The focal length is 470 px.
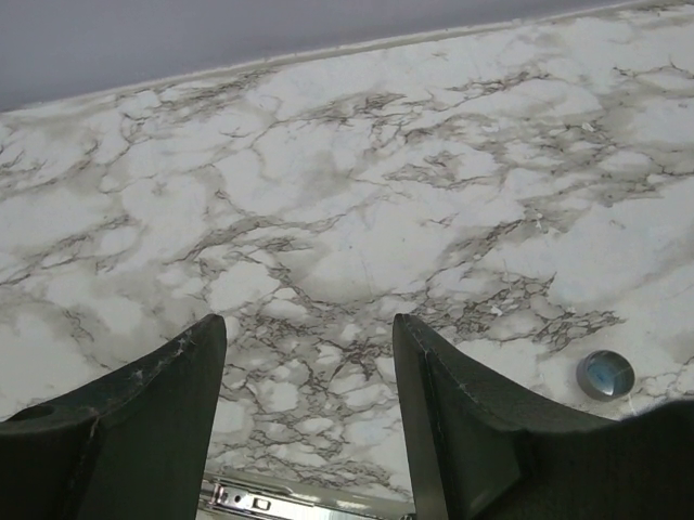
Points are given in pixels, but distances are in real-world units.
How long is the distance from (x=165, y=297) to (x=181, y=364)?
303 millimetres

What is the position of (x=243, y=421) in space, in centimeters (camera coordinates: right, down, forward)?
(-7.5, 11.6, 33.2)

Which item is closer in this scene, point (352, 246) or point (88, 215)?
point (352, 246)

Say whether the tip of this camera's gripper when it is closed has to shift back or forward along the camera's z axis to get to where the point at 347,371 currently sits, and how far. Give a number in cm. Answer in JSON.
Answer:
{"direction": "forward", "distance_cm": 19.6}

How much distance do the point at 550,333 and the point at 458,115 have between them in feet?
0.721

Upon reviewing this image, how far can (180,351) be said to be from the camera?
105 millimetres

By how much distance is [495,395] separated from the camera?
82 millimetres

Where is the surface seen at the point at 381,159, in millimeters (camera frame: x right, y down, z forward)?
(31, -91, 430)

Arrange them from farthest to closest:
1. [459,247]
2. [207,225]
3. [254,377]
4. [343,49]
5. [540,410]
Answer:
[343,49] > [207,225] > [459,247] > [254,377] > [540,410]

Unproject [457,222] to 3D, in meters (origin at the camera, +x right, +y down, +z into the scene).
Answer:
(0.091, -0.031, 0.395)

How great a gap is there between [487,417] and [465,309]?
0.985 feet

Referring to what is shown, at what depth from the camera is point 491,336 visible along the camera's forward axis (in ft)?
1.146

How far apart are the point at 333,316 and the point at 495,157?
8.08 inches

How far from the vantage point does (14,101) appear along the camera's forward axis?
502 mm

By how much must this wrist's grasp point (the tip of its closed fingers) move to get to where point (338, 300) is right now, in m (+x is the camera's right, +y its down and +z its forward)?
(0.005, 0.012, 0.222)

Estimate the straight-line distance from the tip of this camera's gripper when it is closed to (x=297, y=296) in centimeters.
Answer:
22.7

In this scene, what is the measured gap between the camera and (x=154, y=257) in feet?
1.308

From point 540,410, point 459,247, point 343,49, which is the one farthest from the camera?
point 343,49

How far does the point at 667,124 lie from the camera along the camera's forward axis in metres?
0.427

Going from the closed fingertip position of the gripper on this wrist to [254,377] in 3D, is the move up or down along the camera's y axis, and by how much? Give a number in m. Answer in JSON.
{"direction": "down", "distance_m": 0.067}

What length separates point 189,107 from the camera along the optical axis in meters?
0.477

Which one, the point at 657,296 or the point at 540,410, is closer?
the point at 540,410

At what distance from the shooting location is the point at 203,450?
117mm

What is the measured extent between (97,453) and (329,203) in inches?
14.12

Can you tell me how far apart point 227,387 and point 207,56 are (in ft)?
1.144

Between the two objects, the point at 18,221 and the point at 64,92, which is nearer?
the point at 18,221

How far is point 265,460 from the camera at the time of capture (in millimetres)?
320
